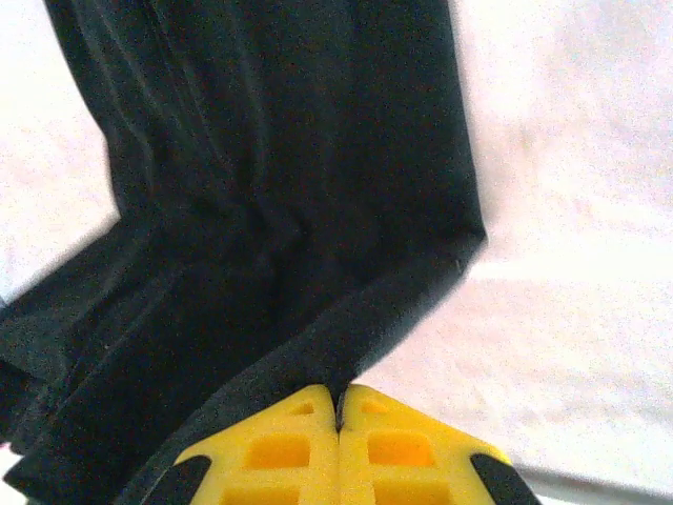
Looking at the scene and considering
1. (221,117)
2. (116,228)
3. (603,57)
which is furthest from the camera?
(116,228)

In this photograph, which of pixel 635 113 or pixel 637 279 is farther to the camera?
pixel 637 279

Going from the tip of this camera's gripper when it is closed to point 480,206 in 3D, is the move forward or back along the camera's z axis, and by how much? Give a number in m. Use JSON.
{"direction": "forward", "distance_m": 0.084}

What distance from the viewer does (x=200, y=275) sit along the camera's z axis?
0.246 m

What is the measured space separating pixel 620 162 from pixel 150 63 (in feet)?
0.744

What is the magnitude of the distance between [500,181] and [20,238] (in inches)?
18.58

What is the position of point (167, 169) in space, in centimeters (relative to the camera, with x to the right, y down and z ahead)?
(-10.2, -5.3, 25.7)

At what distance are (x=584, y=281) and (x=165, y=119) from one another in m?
0.230

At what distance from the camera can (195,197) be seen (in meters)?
0.254

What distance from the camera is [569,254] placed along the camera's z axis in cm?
16.8

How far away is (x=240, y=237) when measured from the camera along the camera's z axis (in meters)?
0.243

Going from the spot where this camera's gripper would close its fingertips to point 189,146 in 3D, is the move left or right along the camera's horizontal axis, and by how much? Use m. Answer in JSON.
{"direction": "left", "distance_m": 0.084}

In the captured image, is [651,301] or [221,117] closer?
[651,301]

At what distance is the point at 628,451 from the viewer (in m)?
0.191

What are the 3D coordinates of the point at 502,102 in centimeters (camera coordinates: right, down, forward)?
(6.5, -5.8, 15.7)

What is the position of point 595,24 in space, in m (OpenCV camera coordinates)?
(0.086, -0.075, 0.134)

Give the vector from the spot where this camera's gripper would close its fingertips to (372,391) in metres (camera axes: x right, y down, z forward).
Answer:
(0.007, -0.006, -0.007)

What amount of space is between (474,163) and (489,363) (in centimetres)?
10.2

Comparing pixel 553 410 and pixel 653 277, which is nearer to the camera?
pixel 653 277

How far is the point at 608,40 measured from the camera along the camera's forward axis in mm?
134

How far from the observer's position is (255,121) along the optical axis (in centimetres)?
20.7

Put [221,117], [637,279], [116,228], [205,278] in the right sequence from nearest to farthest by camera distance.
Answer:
[637,279] → [221,117] → [205,278] → [116,228]

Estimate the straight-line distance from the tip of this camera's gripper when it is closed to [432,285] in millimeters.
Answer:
92

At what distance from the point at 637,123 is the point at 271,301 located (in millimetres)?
186

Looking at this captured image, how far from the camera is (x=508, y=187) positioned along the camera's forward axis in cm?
16.9

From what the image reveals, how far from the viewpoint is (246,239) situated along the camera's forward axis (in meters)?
0.241

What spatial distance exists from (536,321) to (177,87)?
0.218m
